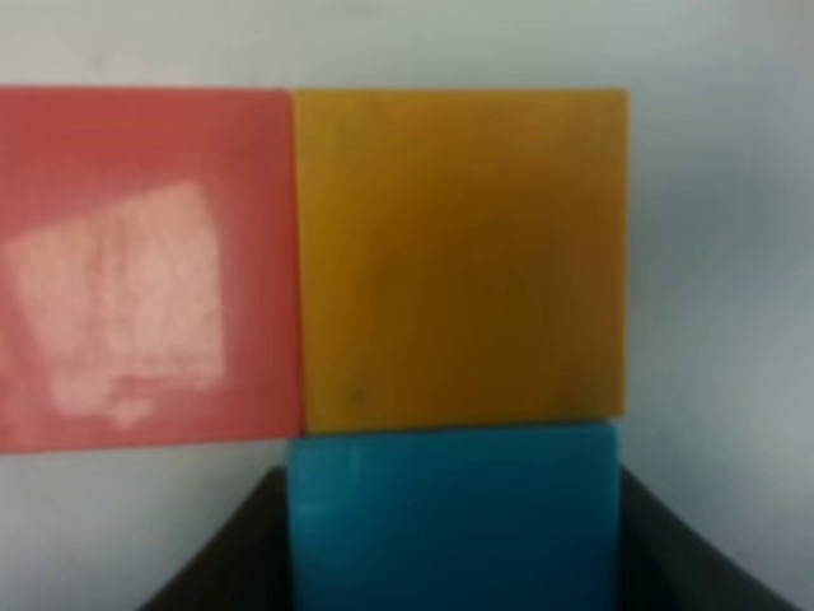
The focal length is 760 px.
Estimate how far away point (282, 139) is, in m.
0.10
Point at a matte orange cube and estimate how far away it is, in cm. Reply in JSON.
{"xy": [461, 261], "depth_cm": 9.8}
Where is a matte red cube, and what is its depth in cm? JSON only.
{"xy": [146, 267], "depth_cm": 9.6}
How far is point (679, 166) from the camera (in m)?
0.14
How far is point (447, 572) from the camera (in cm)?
10.1
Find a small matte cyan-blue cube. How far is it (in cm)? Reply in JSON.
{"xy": [452, 516], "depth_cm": 10.1}
